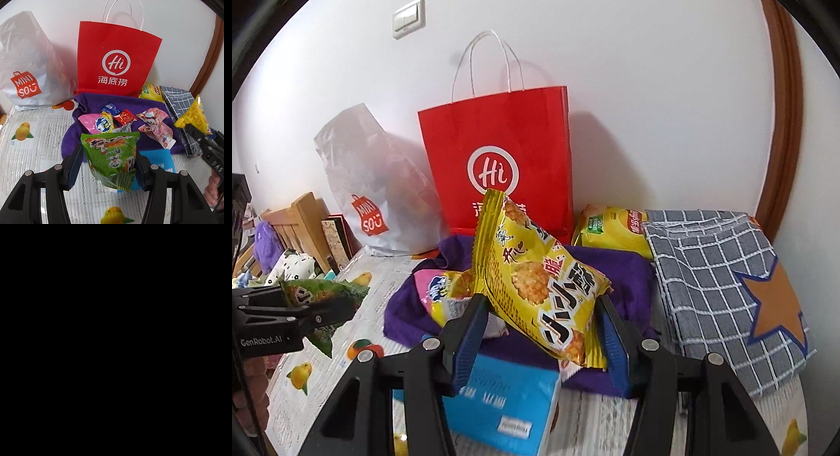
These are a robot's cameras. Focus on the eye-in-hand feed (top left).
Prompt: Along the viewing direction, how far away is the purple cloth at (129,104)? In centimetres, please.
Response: around 39.2 centimetres

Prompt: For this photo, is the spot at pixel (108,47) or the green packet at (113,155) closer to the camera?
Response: the green packet at (113,155)

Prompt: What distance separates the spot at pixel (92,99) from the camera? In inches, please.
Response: around 14.2 inches

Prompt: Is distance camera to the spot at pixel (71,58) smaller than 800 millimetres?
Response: yes

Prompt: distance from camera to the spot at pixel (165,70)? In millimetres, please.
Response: around 461 millimetres

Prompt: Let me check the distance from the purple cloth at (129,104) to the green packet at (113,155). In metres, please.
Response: around 0.318 metres

